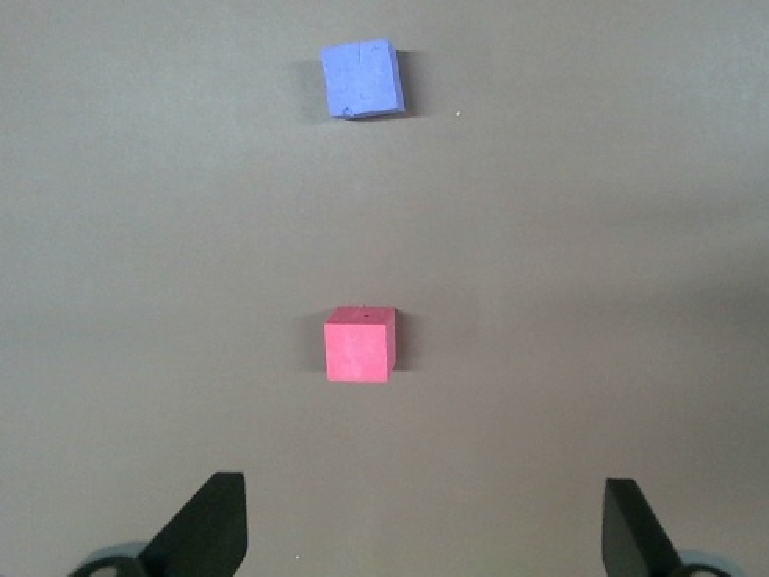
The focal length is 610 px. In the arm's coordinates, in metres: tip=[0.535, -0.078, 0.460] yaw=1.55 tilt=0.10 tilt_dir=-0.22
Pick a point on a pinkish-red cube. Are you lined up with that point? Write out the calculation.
Pinkish-red cube: pixel (359, 334)
Going straight down, the gripper lands at: (462, 261)
Offset right in the image ~ -0.099 m
Offset up in the image ~ -0.061 m
Image right, in the arm's axes = (cos(yaw), sin(yaw)) = (cos(1.55), sin(1.55)) = (0.021, 1.000)
Image up, in the arm's axes = (-sin(yaw), cos(yaw)) = (-1.000, 0.021)
Move = offset right * image right + offset up * image up = -0.099 * (0.021, 1.000) + (-0.061) * (-1.000, 0.021) = (0.059, -0.100) m
Target = tip + move = (0.535, -0.078) + (0.059, -0.100) = (0.594, -0.178) m
Length of the move = sqrt(0.059**2 + (-0.100)**2) = 0.116 m
Lined up (within 0.02 m)? 0.116 >= 0.02, so no
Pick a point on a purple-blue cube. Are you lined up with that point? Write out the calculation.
Purple-blue cube: pixel (362, 71)
Going straight down, the gripper lands at: (462, 261)
Offset right in the image ~ -0.084 m
Offset up in the image ~ 0.177 m
Image right, in the arm's axes = (cos(yaw), sin(yaw)) = (cos(1.55), sin(1.55)) = (0.021, 1.000)
Image up, in the arm's axes = (-sin(yaw), cos(yaw)) = (-1.000, 0.021)
Move = offset right * image right + offset up * image up = -0.084 * (0.021, 1.000) + 0.177 * (-1.000, 0.021) = (-0.179, -0.080) m
Target = tip + move = (0.535, -0.078) + (-0.179, -0.080) = (0.356, -0.158) m
Length of the move = sqrt((-0.179)**2 + (-0.080)**2) = 0.196 m
Lined up (within 0.02 m)? 0.196 >= 0.02, so no
